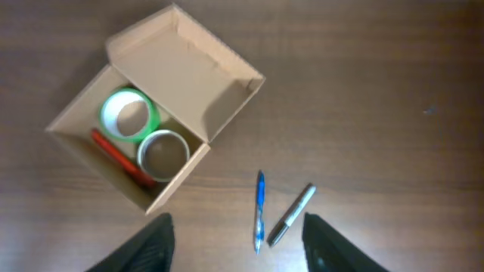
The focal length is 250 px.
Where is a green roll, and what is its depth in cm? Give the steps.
Position in the image: (130, 119)
Endpoints: (112, 95), (144, 138)
Apparent size = √((144 − 112)² + (138 − 95)²) = 54 px
Real size ≈ 9.3 cm
Depth = focal length × real size ÷ apparent size = 250 × 9.3 ÷ 54 = 43.1 cm
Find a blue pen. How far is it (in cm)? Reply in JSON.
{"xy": [261, 180], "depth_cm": 45.8}
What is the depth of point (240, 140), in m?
0.472
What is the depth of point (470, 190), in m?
0.486
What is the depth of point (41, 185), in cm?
44.0
